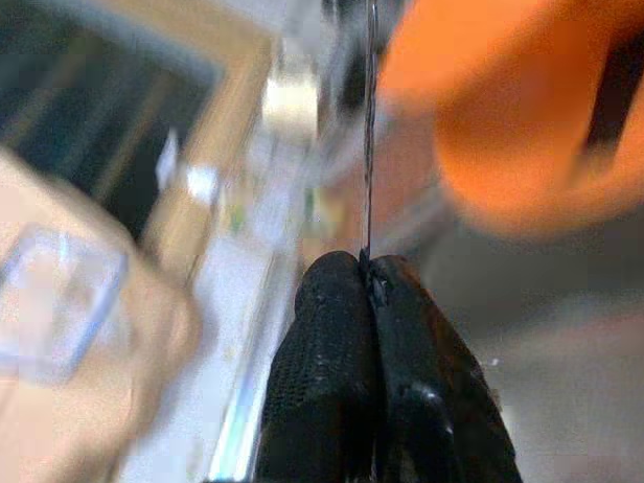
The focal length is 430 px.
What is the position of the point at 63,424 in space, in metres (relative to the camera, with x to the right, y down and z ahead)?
(-0.229, 0.162, 0.372)

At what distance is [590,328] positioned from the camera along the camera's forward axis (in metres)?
0.291

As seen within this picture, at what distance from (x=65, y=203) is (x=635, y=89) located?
1.680 feet

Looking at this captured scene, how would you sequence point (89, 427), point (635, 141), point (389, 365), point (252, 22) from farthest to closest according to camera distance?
1. point (252, 22)
2. point (89, 427)
3. point (635, 141)
4. point (389, 365)

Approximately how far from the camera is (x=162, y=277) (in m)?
0.470

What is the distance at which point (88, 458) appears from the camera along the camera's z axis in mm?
371

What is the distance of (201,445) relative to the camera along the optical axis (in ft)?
1.385

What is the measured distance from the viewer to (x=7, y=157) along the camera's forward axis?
45.5cm

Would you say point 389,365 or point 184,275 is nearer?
point 389,365

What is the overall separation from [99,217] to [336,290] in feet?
1.587

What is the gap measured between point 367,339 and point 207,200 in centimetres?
37.0

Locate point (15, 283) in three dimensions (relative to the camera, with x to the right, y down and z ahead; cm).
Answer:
(-27.8, 3.8, 38.0)

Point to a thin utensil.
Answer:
(367, 123)

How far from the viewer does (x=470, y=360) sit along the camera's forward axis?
6.6cm

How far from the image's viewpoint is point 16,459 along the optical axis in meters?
0.354

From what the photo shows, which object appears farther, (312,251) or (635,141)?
(312,251)

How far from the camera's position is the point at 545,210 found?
0.153m

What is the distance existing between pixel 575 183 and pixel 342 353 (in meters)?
0.129
